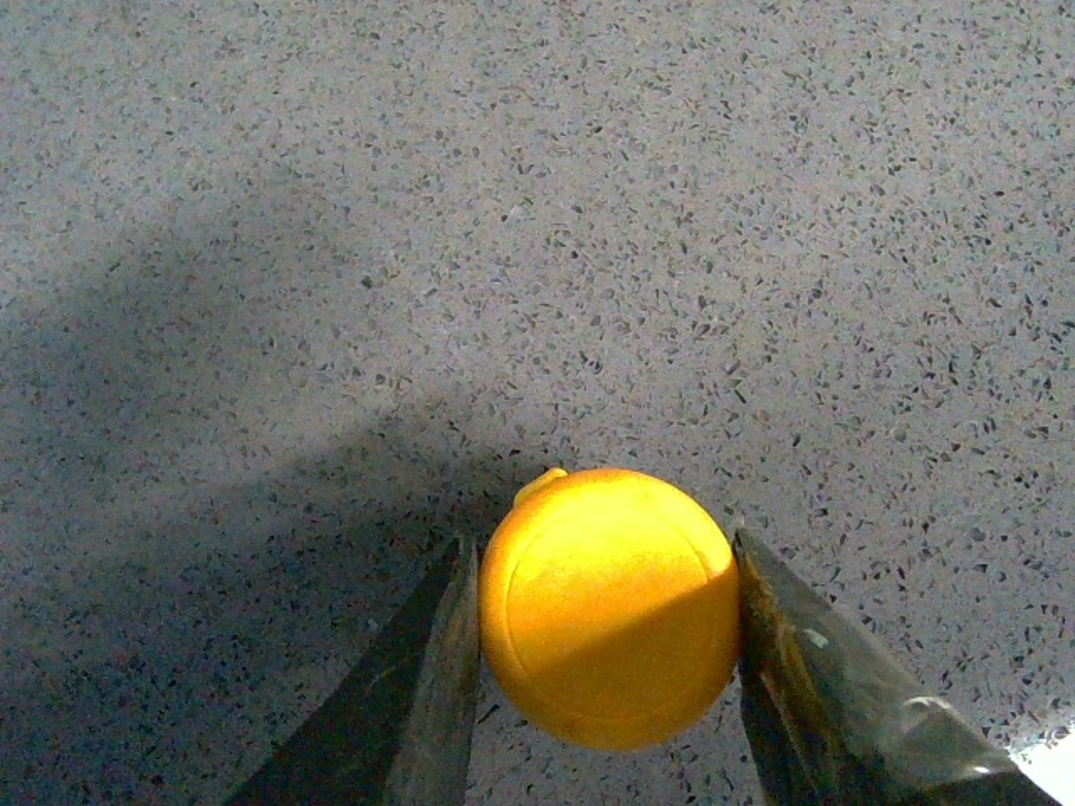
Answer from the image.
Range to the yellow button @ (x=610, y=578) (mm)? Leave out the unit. 91
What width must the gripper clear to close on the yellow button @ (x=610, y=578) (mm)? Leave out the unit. 35
